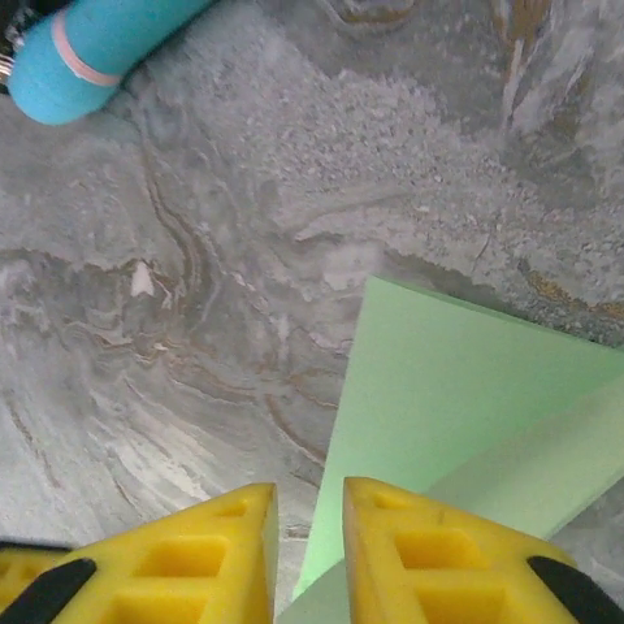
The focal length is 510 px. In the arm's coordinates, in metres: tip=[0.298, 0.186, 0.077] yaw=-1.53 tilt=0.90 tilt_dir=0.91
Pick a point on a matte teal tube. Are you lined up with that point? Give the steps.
Matte teal tube: at (98, 53)
Going straight down, the gripper lands at: (463, 456)
Error right in the picture ≈ -0.155 m
Error up in the picture ≈ 0.169 m
Picture right, in the arm's axes = (cos(yaw), sin(yaw)) = (cos(-1.53), sin(-1.53)) = (0.041, -0.999)
Picture up, in the arm's axes = (-sin(yaw), cos(yaw)) = (0.999, 0.041)
Move = error right × picture right + error up × picture up = -0.155 × (0.041, -0.999) + 0.169 × (0.999, 0.041) = (0.162, 0.162) m
Goal = tip + move = (0.298, 0.186) + (0.162, 0.162) = (0.460, 0.348) m
Length of the move = √(0.162² + 0.162²) = 0.229 m
Lined up (within 0.02 m)? 0.229 ≥ 0.02, so no
